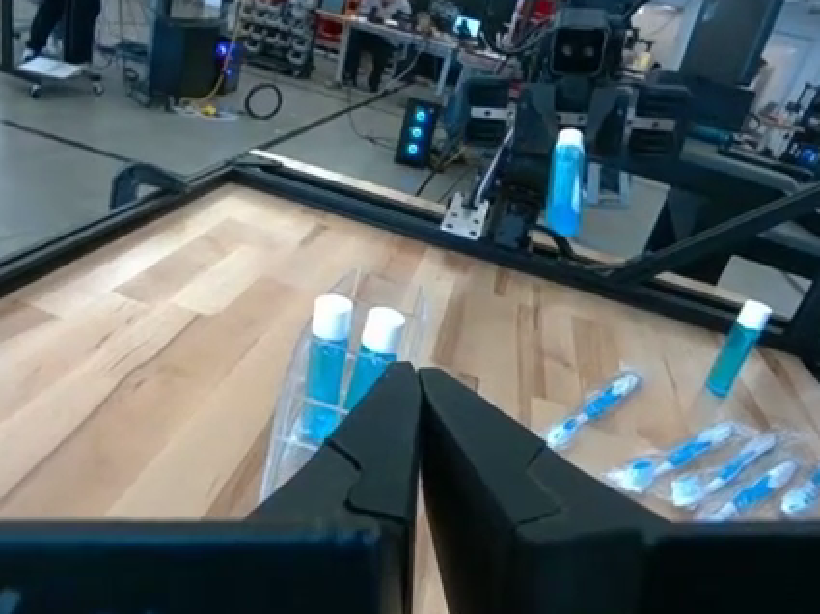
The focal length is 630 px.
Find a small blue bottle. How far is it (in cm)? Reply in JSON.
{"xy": [755, 313], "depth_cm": 52.4}
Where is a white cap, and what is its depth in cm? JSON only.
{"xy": [330, 307], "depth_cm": 34.3}
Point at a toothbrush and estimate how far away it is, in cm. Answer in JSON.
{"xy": [628, 381], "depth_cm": 52.0}
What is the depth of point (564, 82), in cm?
51.8
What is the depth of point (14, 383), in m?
0.345
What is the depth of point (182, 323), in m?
0.439
